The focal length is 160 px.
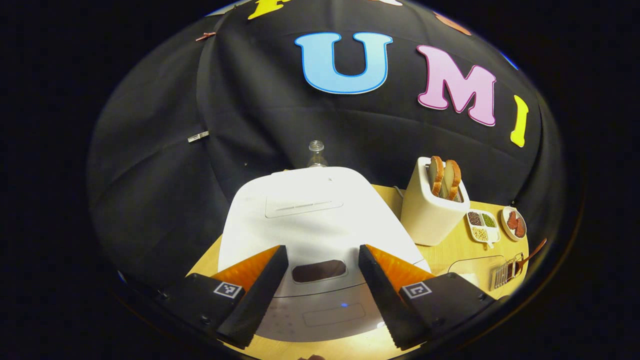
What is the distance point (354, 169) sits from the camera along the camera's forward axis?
592mm

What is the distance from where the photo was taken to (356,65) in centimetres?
36.8

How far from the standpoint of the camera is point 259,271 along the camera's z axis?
0.333 ft

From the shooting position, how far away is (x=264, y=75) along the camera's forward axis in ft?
1.447

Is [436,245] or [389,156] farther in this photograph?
[389,156]

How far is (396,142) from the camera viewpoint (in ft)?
1.597

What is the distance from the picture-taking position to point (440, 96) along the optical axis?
330 mm

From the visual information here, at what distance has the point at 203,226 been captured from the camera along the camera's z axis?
658 millimetres

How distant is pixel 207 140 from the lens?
1.961 ft

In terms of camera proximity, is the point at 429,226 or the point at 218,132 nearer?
the point at 429,226

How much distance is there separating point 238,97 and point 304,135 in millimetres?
351

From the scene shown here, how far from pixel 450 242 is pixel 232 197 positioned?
0.973 metres

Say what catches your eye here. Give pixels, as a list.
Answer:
- small clear bottle (316, 155)

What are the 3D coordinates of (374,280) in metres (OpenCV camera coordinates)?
(0.042, 0.085, 0.098)

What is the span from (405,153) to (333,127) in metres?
0.274

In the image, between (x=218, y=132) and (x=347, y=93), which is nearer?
(x=347, y=93)

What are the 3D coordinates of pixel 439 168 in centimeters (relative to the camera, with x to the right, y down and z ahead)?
(25.5, -3.7, 27.3)

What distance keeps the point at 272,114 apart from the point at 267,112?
0.025 meters
